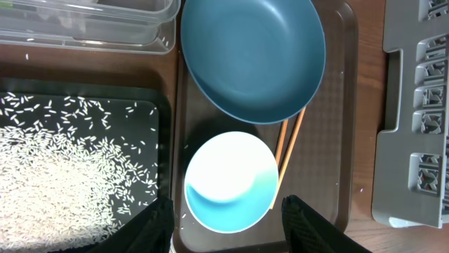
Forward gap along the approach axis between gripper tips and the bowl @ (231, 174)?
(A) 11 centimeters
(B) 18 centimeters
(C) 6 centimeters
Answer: B
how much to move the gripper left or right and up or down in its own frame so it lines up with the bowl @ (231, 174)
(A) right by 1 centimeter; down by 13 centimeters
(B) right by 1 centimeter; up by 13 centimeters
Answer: A
